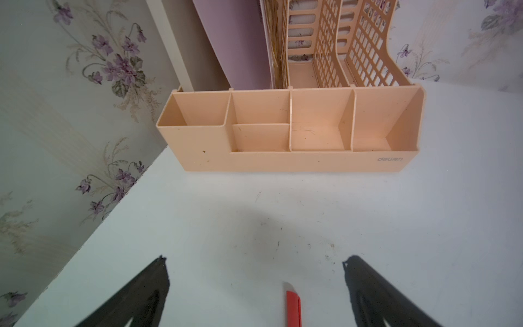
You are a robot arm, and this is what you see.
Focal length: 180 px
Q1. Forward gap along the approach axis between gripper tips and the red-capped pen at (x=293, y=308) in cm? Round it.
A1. approximately 4 cm

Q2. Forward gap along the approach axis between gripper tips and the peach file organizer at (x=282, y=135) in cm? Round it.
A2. approximately 18 cm

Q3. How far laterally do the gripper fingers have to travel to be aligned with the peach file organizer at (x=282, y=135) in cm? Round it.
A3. right by 3 cm

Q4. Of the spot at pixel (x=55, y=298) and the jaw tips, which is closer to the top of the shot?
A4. the jaw tips

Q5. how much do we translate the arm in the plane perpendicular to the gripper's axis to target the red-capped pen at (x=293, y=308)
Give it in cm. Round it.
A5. right by 3 cm; down by 11 cm

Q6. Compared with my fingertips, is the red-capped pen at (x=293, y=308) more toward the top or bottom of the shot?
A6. bottom

